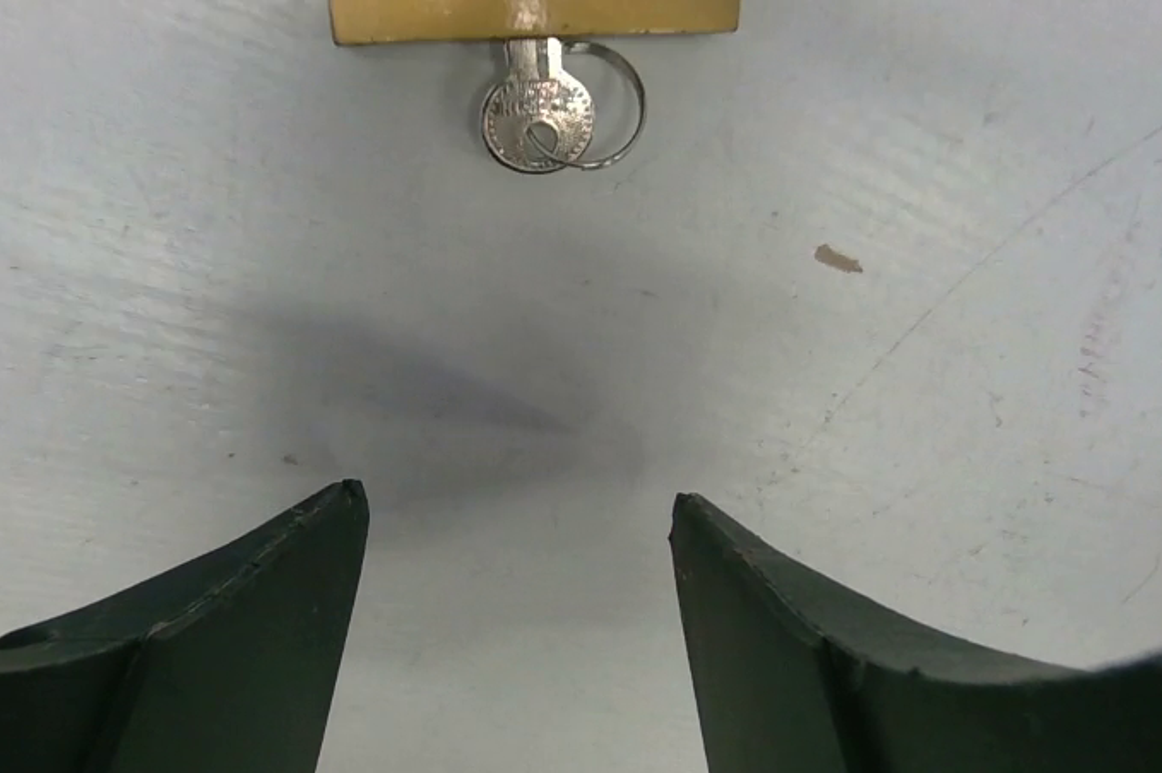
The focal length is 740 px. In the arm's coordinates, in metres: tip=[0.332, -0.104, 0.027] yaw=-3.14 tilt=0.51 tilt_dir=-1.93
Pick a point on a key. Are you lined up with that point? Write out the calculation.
Key: at (541, 101)
Where the gripper would land: (502, 463)
Error right in the picture ≈ 0.008 m
Error up in the picture ≈ 0.075 m
Picture right, in the arm's axes = (cos(yaw), sin(yaw)) = (cos(-3.14), sin(-3.14)) = (-1.000, -0.002)
Picture up, in the arm's axes = (-sin(yaw), cos(yaw)) = (0.002, -1.000)
Move = error right * picture right + error up * picture up = 0.008 * (-1.000, -0.002) + 0.075 * (0.002, -1.000) = (-0.008, -0.075) m
Target = tip + move = (0.332, -0.104) + (-0.008, -0.075) = (0.324, -0.179) m
Length of the move = sqrt((-0.008)^2 + (-0.075)^2) = 0.075 m
Lined up (within 0.02 m)? 0.075 >= 0.02, so no
